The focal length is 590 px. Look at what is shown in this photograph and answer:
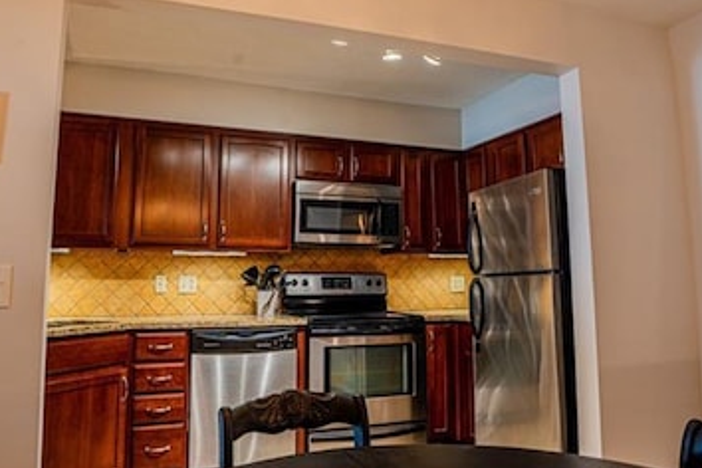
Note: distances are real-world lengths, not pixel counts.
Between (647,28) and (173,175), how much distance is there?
2.85 m

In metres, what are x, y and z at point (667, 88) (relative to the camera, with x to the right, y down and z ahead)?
(1.65, -0.76, 3.01)

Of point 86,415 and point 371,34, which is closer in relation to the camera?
point 371,34

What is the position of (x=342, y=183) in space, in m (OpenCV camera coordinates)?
(-0.06, -0.36, 4.17)

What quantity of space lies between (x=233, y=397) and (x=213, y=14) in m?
2.13

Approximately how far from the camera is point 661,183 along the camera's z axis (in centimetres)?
293

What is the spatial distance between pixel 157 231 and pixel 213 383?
0.99 meters

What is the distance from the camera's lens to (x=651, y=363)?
2790 mm

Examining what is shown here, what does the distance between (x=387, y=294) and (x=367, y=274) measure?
0.31m

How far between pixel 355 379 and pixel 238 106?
199 cm

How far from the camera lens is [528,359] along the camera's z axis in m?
3.10

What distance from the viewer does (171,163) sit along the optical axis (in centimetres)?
374

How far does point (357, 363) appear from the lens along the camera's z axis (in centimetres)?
381

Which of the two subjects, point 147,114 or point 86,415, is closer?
point 86,415

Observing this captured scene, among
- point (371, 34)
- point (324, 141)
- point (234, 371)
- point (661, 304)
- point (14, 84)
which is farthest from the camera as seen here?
point (324, 141)

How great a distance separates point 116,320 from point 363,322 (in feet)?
4.97

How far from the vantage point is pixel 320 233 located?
4.07 metres

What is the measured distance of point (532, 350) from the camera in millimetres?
3067

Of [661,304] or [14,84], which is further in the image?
[661,304]

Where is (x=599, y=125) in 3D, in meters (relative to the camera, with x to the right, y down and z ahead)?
(1.20, -0.53, 2.81)

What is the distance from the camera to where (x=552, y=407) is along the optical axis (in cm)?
293

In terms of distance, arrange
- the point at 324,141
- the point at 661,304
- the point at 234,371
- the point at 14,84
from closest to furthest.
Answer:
the point at 14,84
the point at 661,304
the point at 234,371
the point at 324,141

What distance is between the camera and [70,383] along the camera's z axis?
296 centimetres
